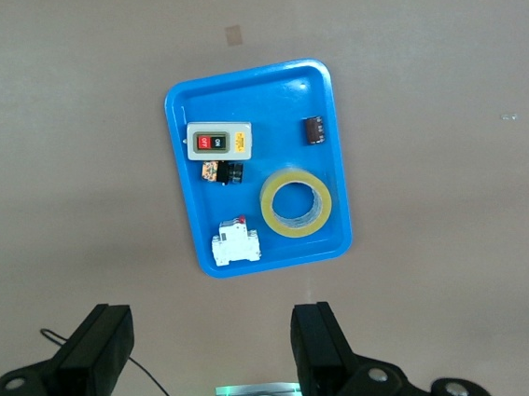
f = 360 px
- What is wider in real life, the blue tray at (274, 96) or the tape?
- The blue tray.
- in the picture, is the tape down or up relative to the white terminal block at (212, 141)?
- Down.
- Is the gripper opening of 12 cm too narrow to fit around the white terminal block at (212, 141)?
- No.
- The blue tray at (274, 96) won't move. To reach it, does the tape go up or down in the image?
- Up.
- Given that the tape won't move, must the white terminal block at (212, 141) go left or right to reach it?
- Right.
